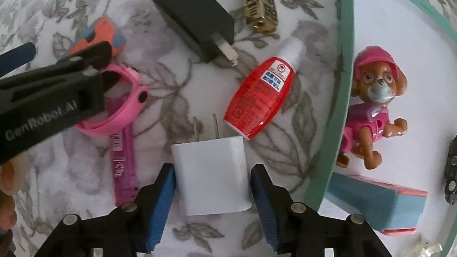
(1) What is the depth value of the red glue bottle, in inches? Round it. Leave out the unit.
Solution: 5
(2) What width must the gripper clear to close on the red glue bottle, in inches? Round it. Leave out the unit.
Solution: 1
